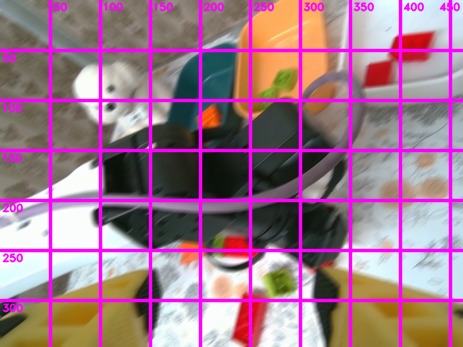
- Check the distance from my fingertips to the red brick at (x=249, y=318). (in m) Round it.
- About 0.34 metres.
